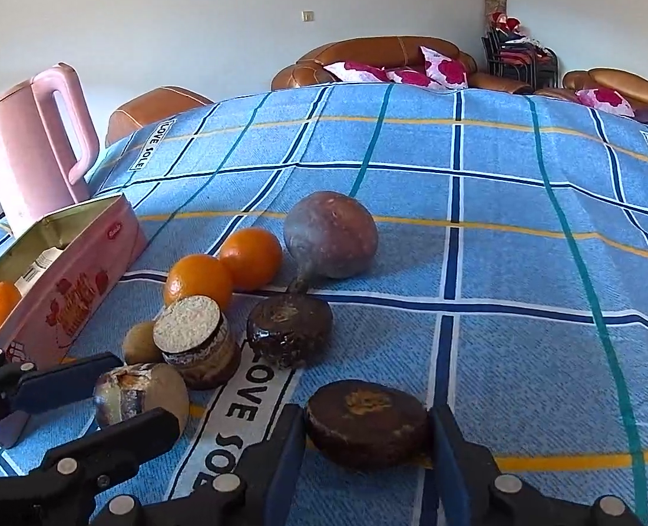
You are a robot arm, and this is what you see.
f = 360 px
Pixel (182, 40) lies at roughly 191.8 cm from the camera.
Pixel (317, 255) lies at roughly 17.7 cm from the camera.
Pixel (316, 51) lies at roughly 240.6 cm from the camera.
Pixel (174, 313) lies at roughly 15.0 cm from the camera.
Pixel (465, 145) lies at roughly 30.6 cm from the camera.
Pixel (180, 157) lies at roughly 40.3 cm from the camera.
